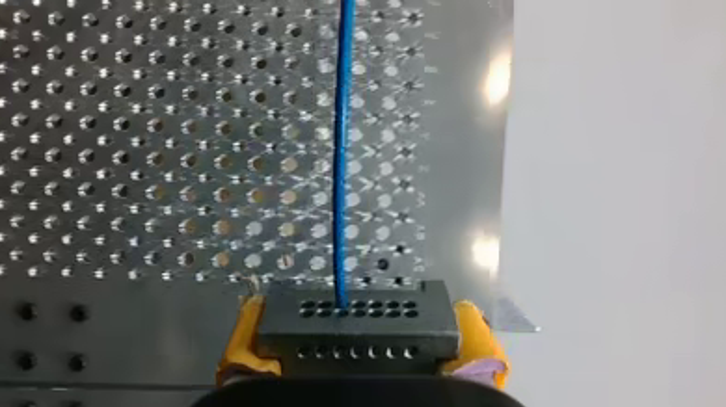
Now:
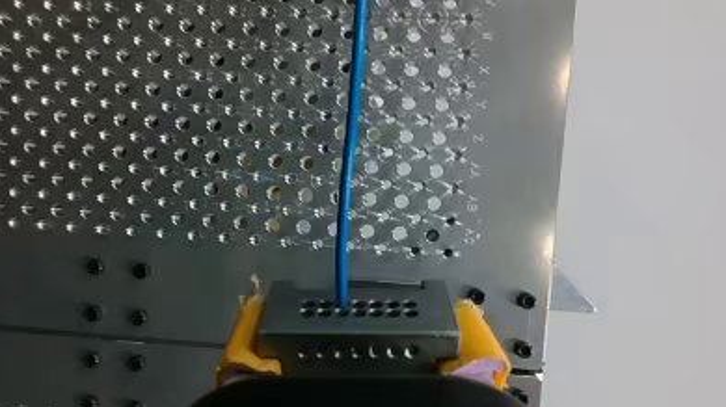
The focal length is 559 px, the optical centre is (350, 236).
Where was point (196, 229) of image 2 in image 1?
[138, 267]
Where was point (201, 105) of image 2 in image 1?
[141, 138]
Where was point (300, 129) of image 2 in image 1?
[246, 161]
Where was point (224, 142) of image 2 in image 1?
[166, 176]
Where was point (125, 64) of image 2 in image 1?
[57, 96]
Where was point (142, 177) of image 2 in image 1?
[78, 215]
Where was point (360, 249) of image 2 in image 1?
[311, 281]
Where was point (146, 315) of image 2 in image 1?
[85, 360]
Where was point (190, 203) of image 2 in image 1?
[131, 240]
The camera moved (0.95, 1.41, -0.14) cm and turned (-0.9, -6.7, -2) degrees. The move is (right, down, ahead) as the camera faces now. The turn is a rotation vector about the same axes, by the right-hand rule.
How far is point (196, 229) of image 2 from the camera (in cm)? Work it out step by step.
In image 1: (138, 267)
Lens distortion: small
With the camera's turn undone = (138, 267) rotated by (0.9, 6.7, 2) degrees = (209, 251)
Disparity in y = 251 − 229 = 22 px
Pixels from centre = 251 − 236 = 15 px
Depth = (focal length × move down − pixels from centre × move ahead) ÷ disparity = (559 × 1.41 − 15 × (-0.14)) ÷ 22 = (788.19 − (-2.1)) ÷ 22 = 790.29 ÷ 22 = 35.9 cm
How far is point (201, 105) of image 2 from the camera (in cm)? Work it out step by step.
In image 1: (141, 138)
Lens distortion: small
With the camera's turn undone = (141, 138) rotated by (0.9, 6.7, 2) degrees = (216, 127)
Disparity in y = 127 − 105 = 22 px
Pixels from centre = 127 − 236 = -109 px
Depth = (focal length × move down − pixels from centre × move ahead) ÷ disparity = (559 × 1.41 − (-109) × (-0.14)) ÷ 22 = (788.19 − 15.26) ÷ 22 = 772.93 ÷ 22 = 35.1 cm
